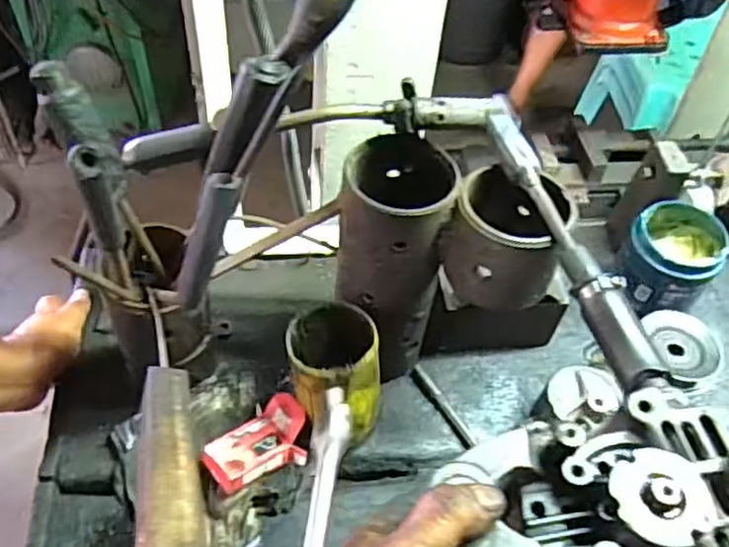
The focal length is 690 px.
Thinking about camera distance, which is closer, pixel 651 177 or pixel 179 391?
pixel 179 391

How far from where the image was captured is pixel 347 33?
74.2 cm

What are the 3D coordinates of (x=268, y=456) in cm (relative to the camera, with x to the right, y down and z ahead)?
(-8.1, 15.4, 58.2)

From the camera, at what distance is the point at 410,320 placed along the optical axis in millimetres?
591

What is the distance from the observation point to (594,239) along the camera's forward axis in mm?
813

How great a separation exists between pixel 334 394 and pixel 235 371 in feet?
0.549

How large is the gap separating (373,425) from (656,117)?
131.9 centimetres

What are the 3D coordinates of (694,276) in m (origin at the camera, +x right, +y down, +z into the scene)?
(0.323, 0.003, 0.674)

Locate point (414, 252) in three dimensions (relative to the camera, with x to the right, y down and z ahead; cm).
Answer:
(3.8, -1.6, 53.2)

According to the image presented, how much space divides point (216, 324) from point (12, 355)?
0.609 ft

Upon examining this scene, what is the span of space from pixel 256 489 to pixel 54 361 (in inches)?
8.55

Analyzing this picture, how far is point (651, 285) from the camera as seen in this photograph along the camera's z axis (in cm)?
69.7

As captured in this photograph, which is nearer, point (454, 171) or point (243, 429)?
point (454, 171)

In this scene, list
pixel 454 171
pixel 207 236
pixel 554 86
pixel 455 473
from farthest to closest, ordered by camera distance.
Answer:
pixel 554 86 > pixel 454 171 > pixel 207 236 > pixel 455 473

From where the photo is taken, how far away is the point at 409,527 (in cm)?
29.3

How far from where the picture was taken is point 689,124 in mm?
1228

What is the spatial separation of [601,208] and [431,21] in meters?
0.475

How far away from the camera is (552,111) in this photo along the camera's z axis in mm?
2341

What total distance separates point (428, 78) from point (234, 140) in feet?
1.316

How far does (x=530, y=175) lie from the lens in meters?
0.513

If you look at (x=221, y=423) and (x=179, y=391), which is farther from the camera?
(x=221, y=423)

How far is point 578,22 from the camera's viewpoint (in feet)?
2.933

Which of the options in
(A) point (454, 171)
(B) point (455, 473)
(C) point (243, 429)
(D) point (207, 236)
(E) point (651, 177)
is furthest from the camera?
(E) point (651, 177)
